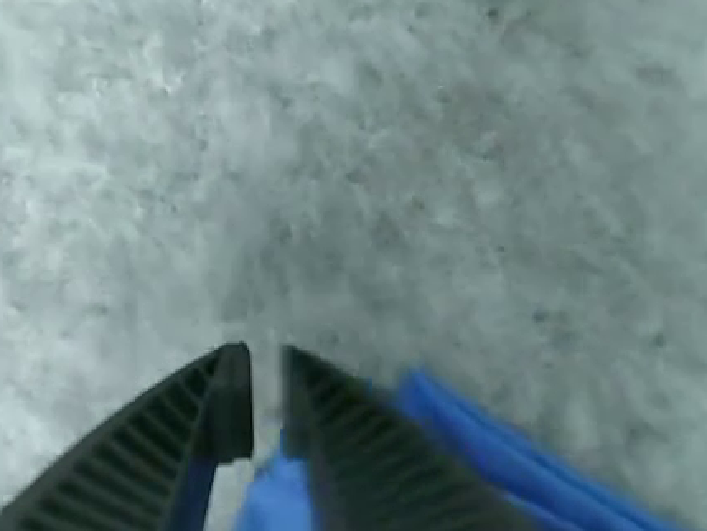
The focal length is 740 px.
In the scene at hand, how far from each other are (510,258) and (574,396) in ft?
0.099

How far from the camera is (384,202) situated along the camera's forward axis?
13.6 cm

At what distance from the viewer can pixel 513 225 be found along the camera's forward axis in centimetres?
14.0

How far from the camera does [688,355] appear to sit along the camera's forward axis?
0.489ft

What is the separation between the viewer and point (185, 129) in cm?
12.8

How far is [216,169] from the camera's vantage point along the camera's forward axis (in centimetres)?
13.0

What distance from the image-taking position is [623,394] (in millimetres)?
149

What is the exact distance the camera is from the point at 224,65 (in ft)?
0.418

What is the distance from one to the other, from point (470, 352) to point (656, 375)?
0.120ft

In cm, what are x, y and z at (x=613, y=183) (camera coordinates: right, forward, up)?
(4.7, 14.1, 1.5)

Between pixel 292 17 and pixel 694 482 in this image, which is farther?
pixel 694 482

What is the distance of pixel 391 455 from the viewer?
102 millimetres

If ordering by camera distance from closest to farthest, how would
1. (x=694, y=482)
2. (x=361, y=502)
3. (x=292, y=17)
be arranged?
(x=361, y=502), (x=292, y=17), (x=694, y=482)

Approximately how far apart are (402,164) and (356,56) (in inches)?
0.81

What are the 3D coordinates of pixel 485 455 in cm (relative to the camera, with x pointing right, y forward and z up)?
(2.4, 14.2, -3.5)

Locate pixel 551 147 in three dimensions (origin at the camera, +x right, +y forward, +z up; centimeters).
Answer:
(3.6, 13.8, 2.1)

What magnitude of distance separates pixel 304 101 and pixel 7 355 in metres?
0.071

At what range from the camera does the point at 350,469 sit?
0.325 feet

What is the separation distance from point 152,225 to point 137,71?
2.7cm

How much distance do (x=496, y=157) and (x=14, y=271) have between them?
8.9cm

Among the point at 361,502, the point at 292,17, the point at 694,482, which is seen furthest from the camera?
the point at 694,482
